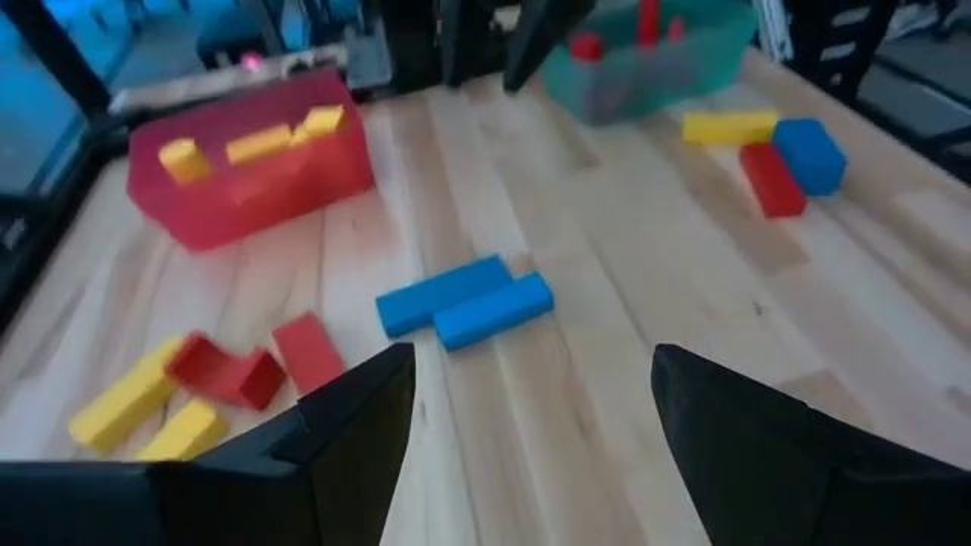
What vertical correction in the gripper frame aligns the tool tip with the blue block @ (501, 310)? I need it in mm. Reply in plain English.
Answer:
The TCP, moving up or down in gripper coordinates to center on the blue block @ (501, 310), needs to go 70 mm down.
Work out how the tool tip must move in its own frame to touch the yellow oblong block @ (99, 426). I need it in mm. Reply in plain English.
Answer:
I can touch the yellow oblong block @ (99, 426) with my fingertips by moving 242 mm left, 125 mm down and 142 mm forward.
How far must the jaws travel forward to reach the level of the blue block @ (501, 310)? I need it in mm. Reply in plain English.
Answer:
Measured along the approach axis, the fingertips are short of the blue block @ (501, 310) by 189 mm.
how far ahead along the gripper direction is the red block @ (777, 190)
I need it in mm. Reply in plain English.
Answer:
Counting only the direction the gripper points, the red block @ (777, 190) is ahead of the jaw tips by 258 mm.
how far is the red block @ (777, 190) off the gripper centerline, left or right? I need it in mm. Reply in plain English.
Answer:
The left/right gap between the gripper fingers and the red block @ (777, 190) measures 197 mm right.
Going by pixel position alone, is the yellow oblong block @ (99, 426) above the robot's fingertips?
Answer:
No.
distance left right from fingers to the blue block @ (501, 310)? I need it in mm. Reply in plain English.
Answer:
I need to move sideways to line up with the blue block @ (501, 310), and the move is 4 mm left.
